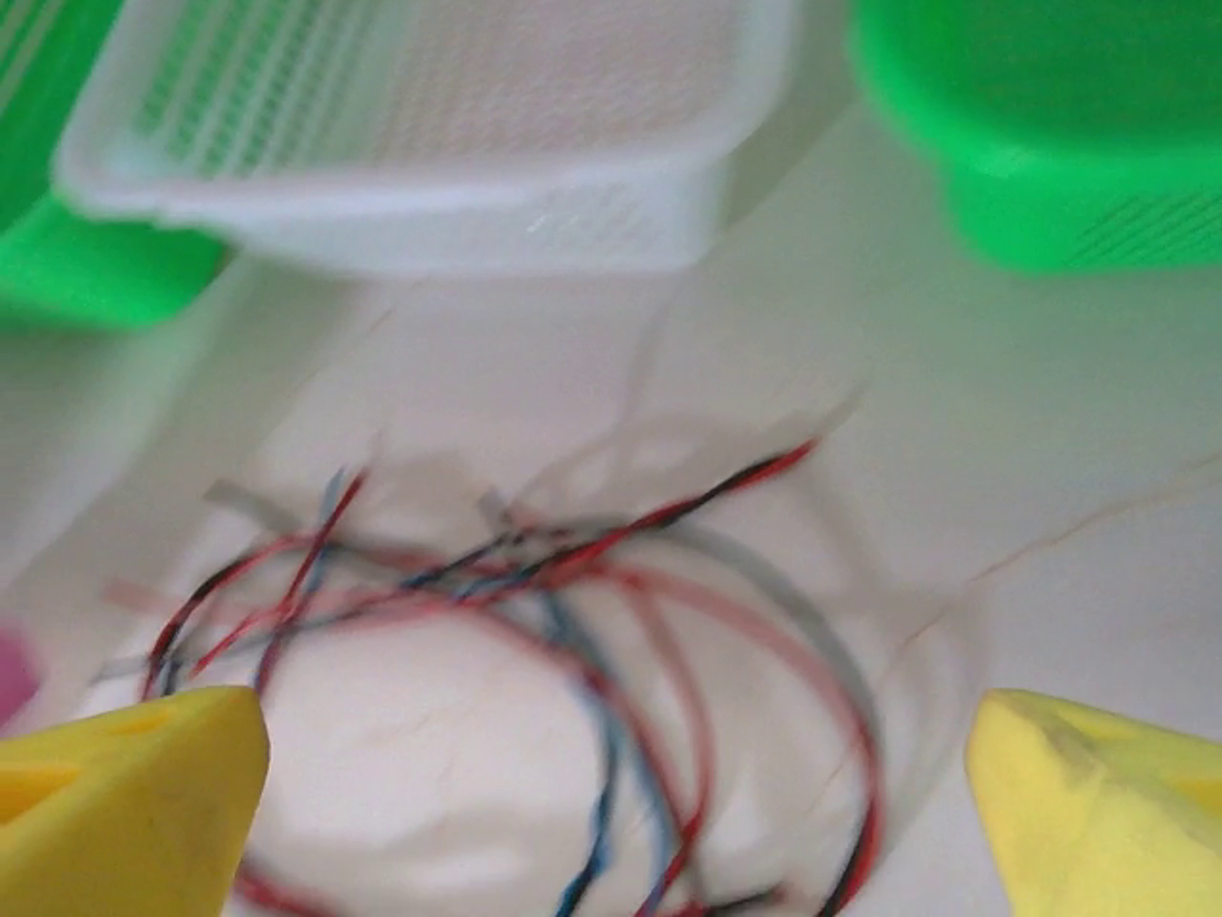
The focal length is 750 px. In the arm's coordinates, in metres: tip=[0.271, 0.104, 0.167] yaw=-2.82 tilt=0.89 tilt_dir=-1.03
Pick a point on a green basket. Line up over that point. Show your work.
Green basket: pixel (1016, 71)
Spot straight below the gripper: (746, 752)
Gap right in the picture ~ 0.121 m
Gap up in the picture ~ 0.246 m
Picture right, in the arm's axes = (cos(yaw), sin(yaw)) = (cos(-2.82), sin(-2.82)) = (-0.949, -0.316)
Picture up, in the arm's axes = (-sin(yaw), cos(yaw)) = (0.316, -0.949)
Move = gap right * picture right + gap up * picture up = 0.121 * (-0.949, -0.316) + 0.246 * (0.316, -0.949) = (-0.037, -0.272) m
New position = tip + move = (0.271, 0.104) + (-0.037, -0.272) = (0.234, -0.168) m
Length of the move = sqrt((-0.037)**2 + (-0.272)**2) = 0.275 m
Lined up to begin with (within 0.02 m)? 0.275 >= 0.02, so no
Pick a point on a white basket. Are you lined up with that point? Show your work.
White basket: pixel (340, 134)
Spot straight below the gripper: (746, 752)
Gap right in the picture ~ -0.178 m
Gap up in the picture ~ 0.282 m
Picture right, in the arm's axes = (cos(yaw), sin(yaw)) = (cos(-2.82), sin(-2.82)) = (-0.949, -0.316)
Picture up, in the arm's axes = (-sin(yaw), cos(yaw)) = (0.316, -0.949)
Move = gap right * picture right + gap up * picture up = -0.178 * (-0.949, -0.316) + 0.282 * (0.316, -0.949) = (0.258, -0.211) m
New position = tip + move = (0.271, 0.104) + (0.258, -0.211) = (0.529, -0.107) m
Length of the move = sqrt(0.258**2 + (-0.211)**2) = 0.333 m
Lined up (within 0.02 m)? 0.333 >= 0.02, so no
